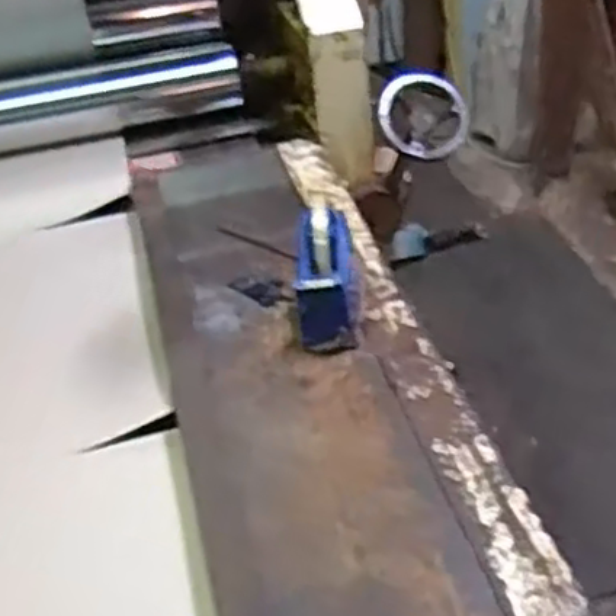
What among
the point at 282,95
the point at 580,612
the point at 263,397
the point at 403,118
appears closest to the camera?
the point at 580,612

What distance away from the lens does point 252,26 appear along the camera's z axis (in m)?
1.566

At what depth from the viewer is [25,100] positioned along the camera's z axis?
1.566m

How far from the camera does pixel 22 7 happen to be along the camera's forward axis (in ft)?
4.758

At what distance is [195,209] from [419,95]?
1.152 ft

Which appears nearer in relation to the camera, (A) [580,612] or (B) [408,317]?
(A) [580,612]

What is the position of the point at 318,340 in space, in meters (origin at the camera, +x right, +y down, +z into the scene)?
(0.013, 0.033, 1.031)

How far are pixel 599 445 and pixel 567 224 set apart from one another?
3.688 feet

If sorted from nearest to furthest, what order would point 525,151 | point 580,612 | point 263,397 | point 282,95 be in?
point 580,612
point 263,397
point 282,95
point 525,151

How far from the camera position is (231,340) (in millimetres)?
1065

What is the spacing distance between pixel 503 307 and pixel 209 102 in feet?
2.812

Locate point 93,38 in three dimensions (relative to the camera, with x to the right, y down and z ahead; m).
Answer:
(-0.333, -0.423, 1.514)

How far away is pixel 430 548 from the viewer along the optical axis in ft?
2.647

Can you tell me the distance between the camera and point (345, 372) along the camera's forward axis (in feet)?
3.292

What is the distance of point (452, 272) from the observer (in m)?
2.083

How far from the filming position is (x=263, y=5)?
1550 millimetres

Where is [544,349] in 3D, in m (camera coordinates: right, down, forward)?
(0.505, 0.087, 2.053)

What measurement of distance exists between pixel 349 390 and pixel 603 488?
0.946m

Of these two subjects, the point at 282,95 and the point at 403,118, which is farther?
the point at 282,95

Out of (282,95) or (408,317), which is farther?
(282,95)

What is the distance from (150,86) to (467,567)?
1.035m

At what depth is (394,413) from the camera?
0.945 metres

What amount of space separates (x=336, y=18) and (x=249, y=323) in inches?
21.03
